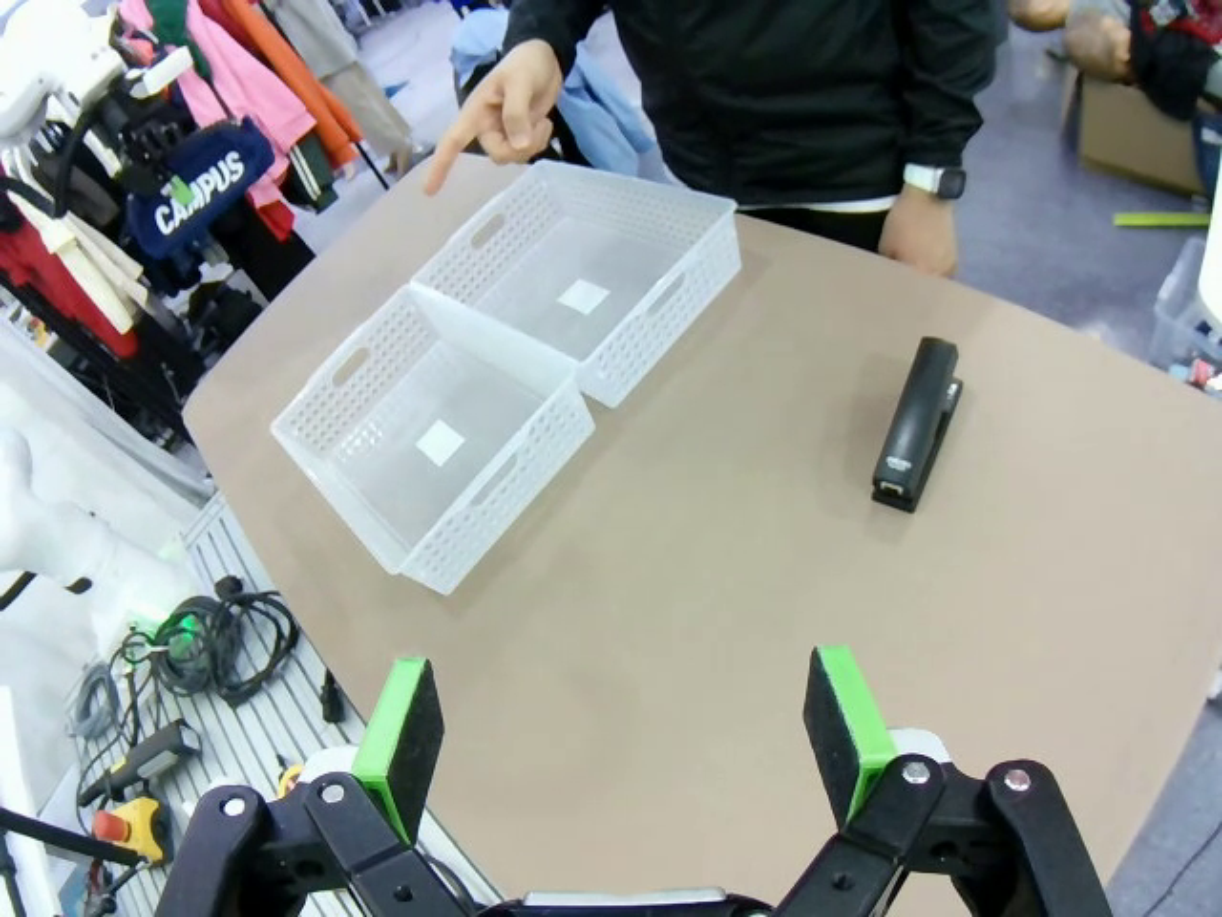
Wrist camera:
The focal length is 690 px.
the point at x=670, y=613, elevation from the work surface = 0.000 metres
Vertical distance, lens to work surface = 0.442 metres
